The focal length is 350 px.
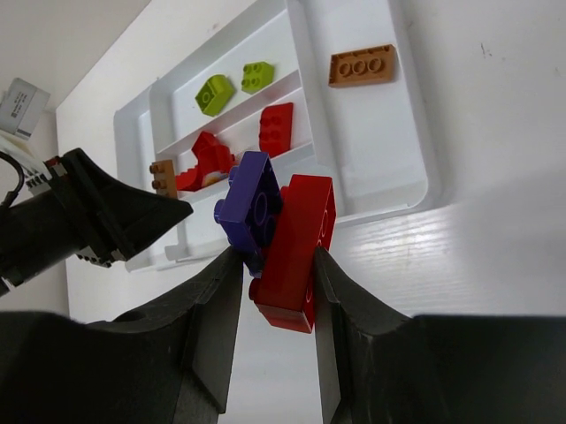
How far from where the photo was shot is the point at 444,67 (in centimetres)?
29.4

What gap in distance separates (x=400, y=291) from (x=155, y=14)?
0.583 m

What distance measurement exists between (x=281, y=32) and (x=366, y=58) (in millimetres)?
126

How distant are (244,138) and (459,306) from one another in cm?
29.9

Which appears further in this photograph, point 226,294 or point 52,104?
point 52,104

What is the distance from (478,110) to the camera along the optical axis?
277 millimetres

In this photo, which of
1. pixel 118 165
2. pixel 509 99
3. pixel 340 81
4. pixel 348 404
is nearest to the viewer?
pixel 348 404

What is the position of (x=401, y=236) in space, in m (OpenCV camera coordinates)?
(0.099, 0.024, 0.311)

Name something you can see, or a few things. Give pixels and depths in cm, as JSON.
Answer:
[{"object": "blue-purple brick", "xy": [252, 208], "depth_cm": 12.1}, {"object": "red brick", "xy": [296, 252], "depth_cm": 13.9}]

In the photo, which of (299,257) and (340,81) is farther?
(340,81)

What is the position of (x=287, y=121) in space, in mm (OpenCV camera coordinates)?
(-3, -97, 380)

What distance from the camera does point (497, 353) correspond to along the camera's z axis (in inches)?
1.25

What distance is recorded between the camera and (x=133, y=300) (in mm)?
587

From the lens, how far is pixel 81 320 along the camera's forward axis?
0.708 metres

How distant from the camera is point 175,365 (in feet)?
0.208

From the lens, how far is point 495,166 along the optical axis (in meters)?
0.268

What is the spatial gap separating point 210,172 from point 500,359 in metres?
0.383

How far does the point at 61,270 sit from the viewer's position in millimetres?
771
